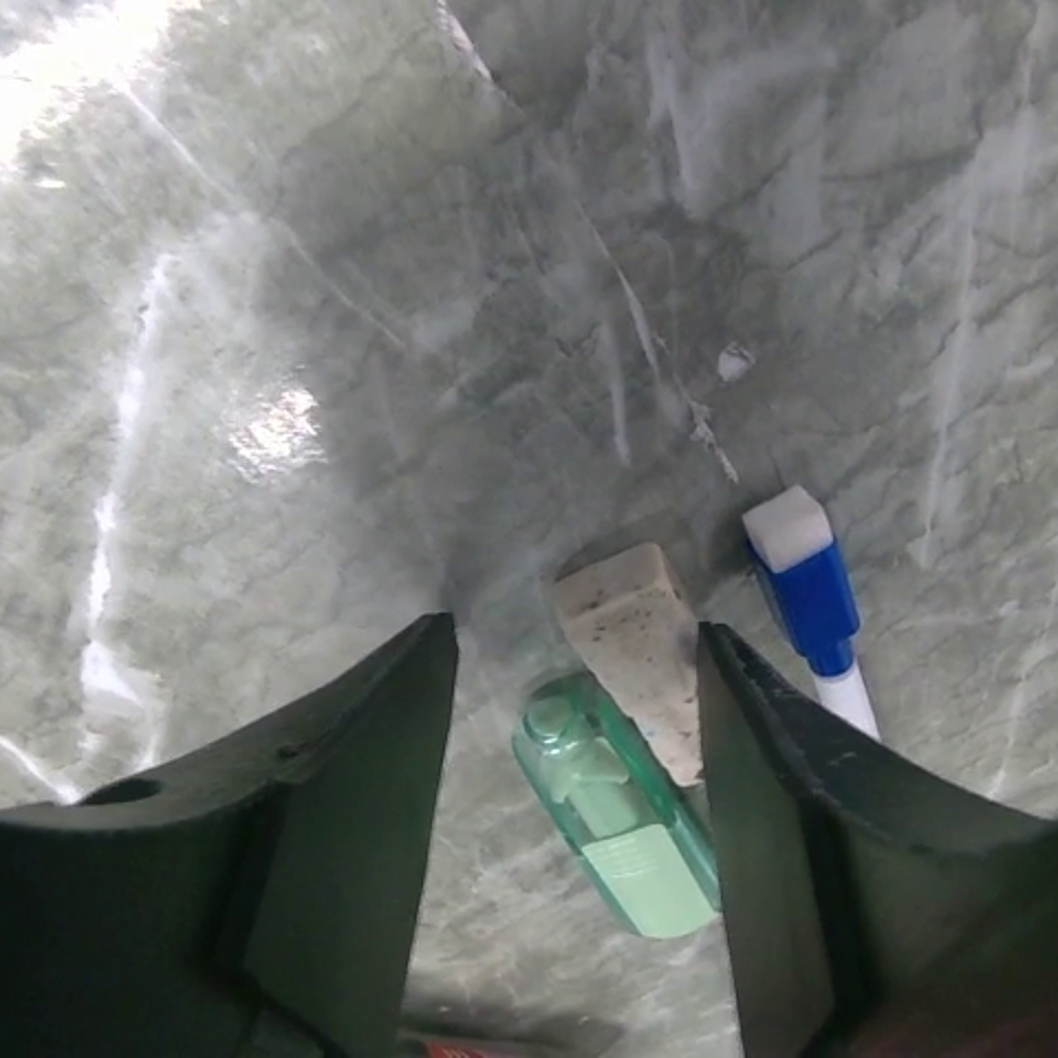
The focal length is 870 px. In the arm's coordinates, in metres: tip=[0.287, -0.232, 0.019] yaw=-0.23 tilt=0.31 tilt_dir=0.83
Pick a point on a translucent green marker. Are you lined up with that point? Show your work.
Translucent green marker: pixel (618, 814)
Where the gripper would land: (575, 637)
Gap right in the picture ≈ 0.008 m
Gap up in the picture ≈ -0.050 m
Picture right, in the arm's axes = (cos(yaw), sin(yaw)) = (cos(-0.23), sin(-0.23)) = (0.974, -0.228)
Picture up, in the arm's axes = (-sin(yaw), cos(yaw)) = (0.228, 0.974)
Move = gap right · picture right + gap up · picture up = 0.008 · (0.974, -0.228) + (-0.050) · (0.228, 0.974) = (-0.004, -0.051) m
New position = tip + move = (0.287, -0.232) + (-0.004, -0.051) = (0.283, -0.283) m
Distance to move = √((-0.004)² + (-0.051)²) = 0.051 m
Lined up (within 0.02 m)? 0.051 ≥ 0.02, so no
